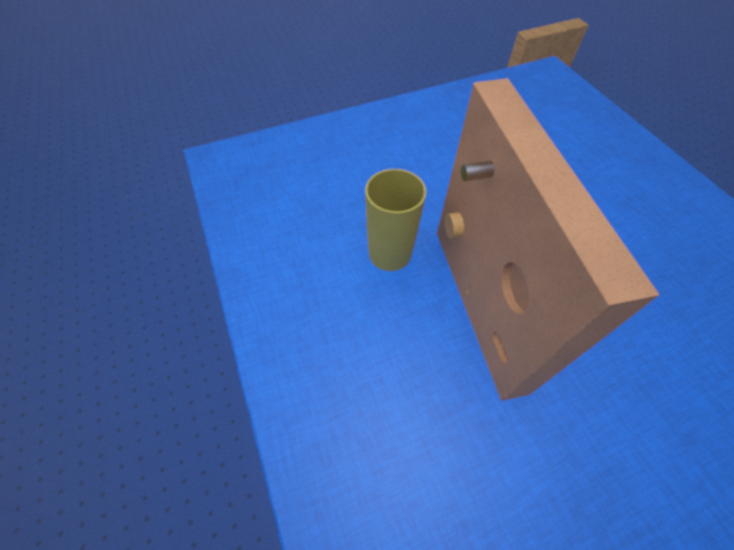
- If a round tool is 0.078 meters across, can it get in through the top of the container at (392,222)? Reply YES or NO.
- NO
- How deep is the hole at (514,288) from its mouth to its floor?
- 0.007 meters
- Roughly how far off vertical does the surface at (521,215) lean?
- 0 deg
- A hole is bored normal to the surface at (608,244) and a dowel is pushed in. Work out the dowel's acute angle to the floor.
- 90 deg
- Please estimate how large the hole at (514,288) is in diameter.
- 0.036 meters
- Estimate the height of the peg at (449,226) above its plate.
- 0.009 meters
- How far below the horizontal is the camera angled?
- 58 deg
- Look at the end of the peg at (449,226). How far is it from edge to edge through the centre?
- 0.022 meters
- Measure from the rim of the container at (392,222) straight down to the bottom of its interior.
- 0.087 meters
